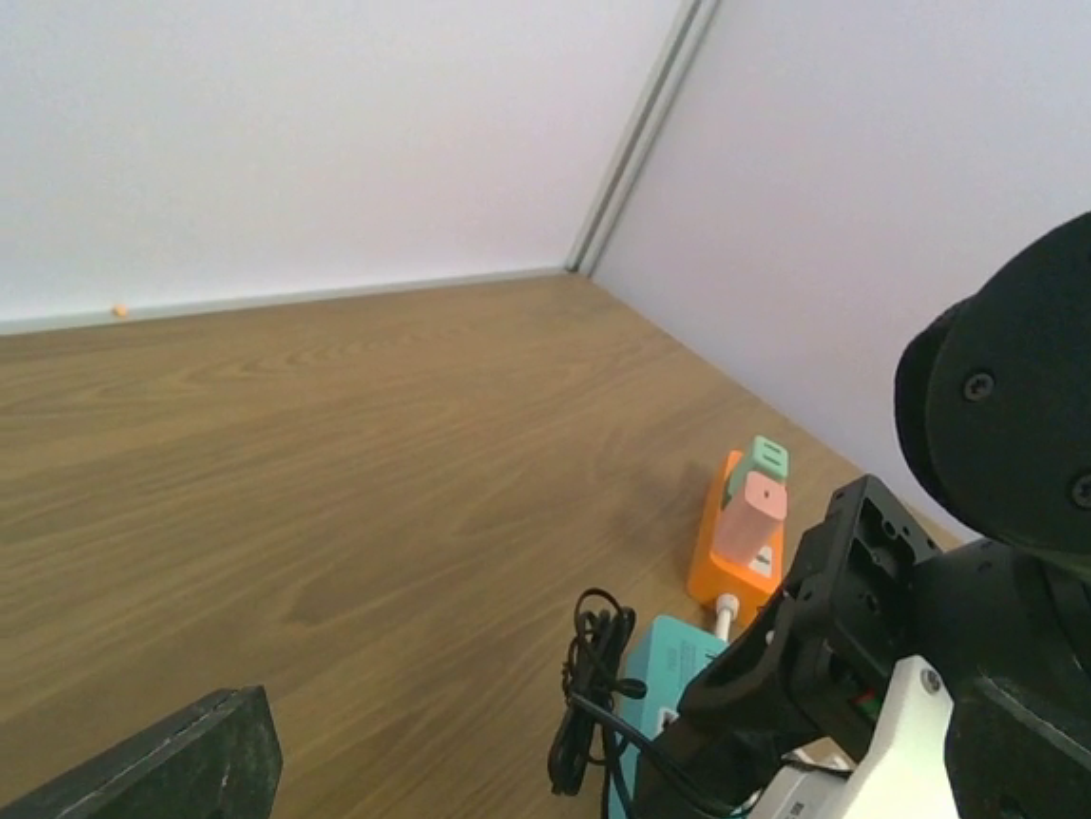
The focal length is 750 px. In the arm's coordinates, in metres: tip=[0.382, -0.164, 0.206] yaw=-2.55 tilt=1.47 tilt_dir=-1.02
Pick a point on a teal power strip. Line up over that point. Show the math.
Teal power strip: at (673, 650)
Spot straight below the gripper: below the image
Gap right in the image ≈ 0.109 m
Gap up in the image ≈ 0.202 m
Image right, in the arm's axes = (cos(yaw), sin(yaw)) = (cos(-2.55), sin(-2.55)) = (-0.830, -0.558)
Image up, in the arm's axes = (-sin(yaw), cos(yaw)) = (0.558, -0.830)
Move = gap right × image right + gap up × image up = 0.109 × (-0.830, -0.558) + 0.202 × (0.558, -0.830) = (0.022, -0.228) m
Goal = tip + move = (0.382, -0.164) + (0.022, -0.228) = (0.404, -0.392) m
Distance to move = √(0.022² + (-0.228)²) = 0.229 m
Lined up before moving (within 0.02 m)? 0.229 ≥ 0.02, so no
